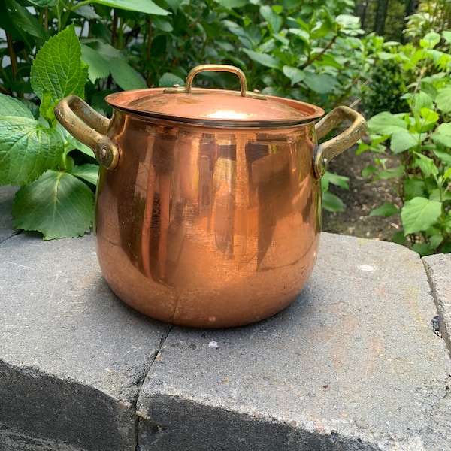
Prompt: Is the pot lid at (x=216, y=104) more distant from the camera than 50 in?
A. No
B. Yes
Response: A.

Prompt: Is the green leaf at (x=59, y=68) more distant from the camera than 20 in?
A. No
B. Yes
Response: B.

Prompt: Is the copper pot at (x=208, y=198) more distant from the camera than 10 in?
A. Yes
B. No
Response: A.

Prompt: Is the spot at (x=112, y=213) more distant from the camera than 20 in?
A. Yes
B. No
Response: A.

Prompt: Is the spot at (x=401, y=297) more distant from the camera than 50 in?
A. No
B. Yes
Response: A.

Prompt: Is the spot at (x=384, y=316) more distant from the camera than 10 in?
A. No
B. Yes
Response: B.

